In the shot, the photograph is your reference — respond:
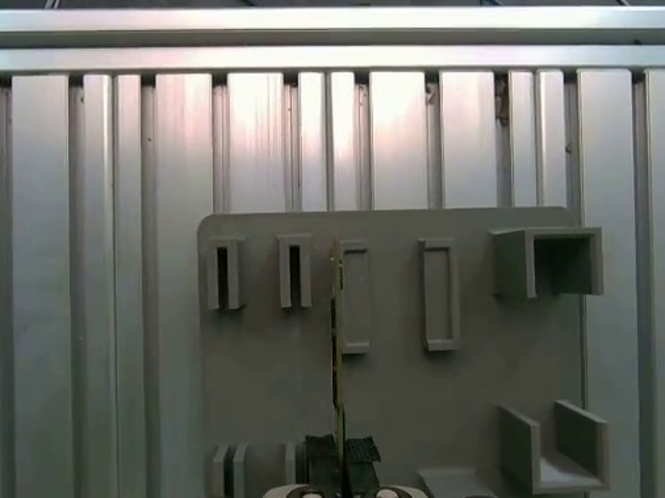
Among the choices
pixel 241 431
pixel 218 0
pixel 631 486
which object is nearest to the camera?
pixel 241 431

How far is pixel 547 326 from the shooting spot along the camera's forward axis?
0.290 meters

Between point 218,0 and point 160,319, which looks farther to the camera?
point 218,0

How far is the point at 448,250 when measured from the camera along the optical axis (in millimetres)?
276

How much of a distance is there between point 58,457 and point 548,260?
0.289 m

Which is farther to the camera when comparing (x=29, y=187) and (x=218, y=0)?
(x=218, y=0)

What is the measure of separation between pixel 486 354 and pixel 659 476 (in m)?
0.124

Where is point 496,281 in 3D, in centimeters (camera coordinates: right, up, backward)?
(8.9, -1.8, -28.7)

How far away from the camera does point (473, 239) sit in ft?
0.944

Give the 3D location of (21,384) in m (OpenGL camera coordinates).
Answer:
(-0.170, -0.074, -0.273)

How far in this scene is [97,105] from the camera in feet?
0.932

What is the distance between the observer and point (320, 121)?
0.293 m

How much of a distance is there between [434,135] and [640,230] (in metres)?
0.130

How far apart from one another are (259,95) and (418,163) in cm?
9.7

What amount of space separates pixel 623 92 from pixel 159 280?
0.283 m

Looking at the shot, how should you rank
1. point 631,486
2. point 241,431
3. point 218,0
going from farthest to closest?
point 218,0, point 631,486, point 241,431

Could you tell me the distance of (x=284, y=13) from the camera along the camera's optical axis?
0.955 feet

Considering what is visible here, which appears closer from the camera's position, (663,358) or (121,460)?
(121,460)

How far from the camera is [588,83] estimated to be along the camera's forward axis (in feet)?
0.998

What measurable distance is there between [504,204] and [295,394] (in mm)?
158

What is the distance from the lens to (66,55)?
0.282 metres

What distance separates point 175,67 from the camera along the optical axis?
287 mm

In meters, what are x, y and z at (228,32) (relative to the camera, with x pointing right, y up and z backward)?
(-0.058, 0.121, -0.288)
